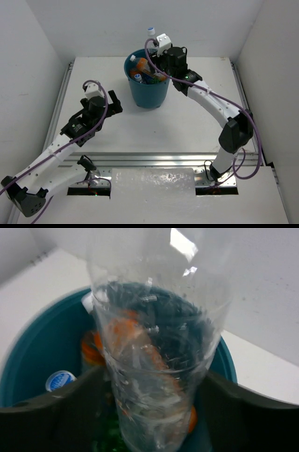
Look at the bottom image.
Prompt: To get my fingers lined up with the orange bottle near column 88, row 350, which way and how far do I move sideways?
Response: left 8.9 centimeters

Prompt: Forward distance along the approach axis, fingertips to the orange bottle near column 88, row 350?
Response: 8.8 centimeters

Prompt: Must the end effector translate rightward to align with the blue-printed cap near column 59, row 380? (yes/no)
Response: no

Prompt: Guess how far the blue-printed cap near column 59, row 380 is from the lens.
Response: 20.5 centimeters

